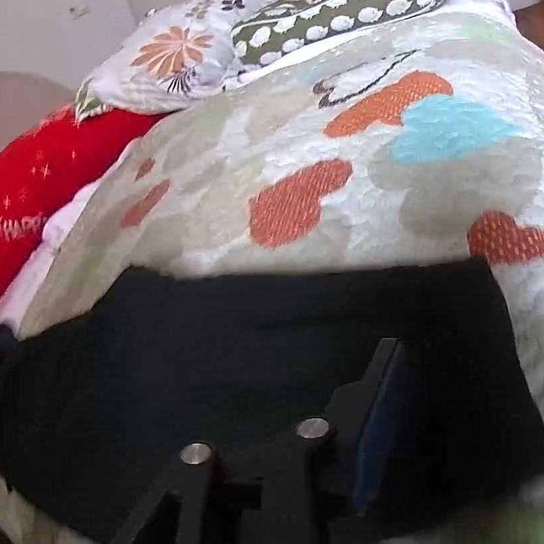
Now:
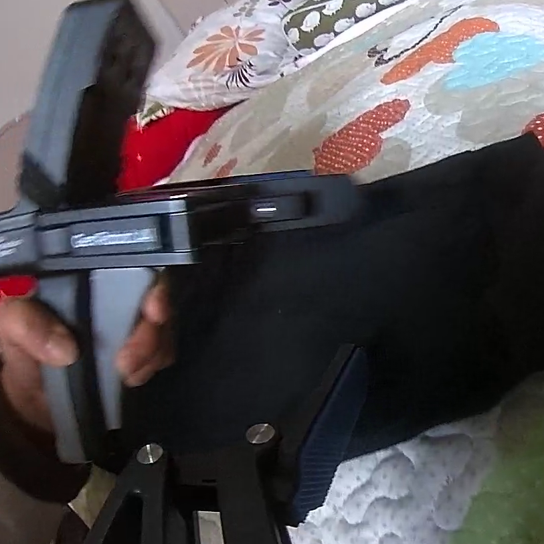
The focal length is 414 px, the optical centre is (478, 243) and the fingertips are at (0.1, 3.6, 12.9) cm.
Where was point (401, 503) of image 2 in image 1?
out of view
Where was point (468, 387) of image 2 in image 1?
[413, 500]
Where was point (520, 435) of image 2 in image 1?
out of view
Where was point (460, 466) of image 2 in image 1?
out of view
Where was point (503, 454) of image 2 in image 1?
out of view
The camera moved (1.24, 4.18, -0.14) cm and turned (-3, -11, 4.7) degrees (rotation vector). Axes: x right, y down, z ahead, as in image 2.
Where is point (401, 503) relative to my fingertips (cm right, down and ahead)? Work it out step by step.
In image 1: out of view, so can't triangulate
Depth by eye ≈ 11.4 cm
Right of the camera ≈ -2.5 cm
Down from the camera ≈ 8.5 cm
From the fingertips = (right, down, depth) − fingertips = (-2.5, 8.5, 11.4) − (0.1, 3.6, 12.9) = (-2.6, 4.9, -1.5) cm
If I closed now, would that point be between the fingertips? no
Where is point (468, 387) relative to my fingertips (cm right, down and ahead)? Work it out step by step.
In image 1: (413, 500)
Lens distortion: too large to triangulate
Depth by eye ≈ 12.6 cm
Right of the camera ≈ -0.3 cm
Down from the camera ≈ 4.6 cm
From the fingertips = (right, down, depth) − fingertips = (-0.3, 4.6, 12.6) − (0.1, 3.6, 12.9) = (-0.4, 1.0, -0.3) cm
If I closed now, would that point be between the fingertips? yes
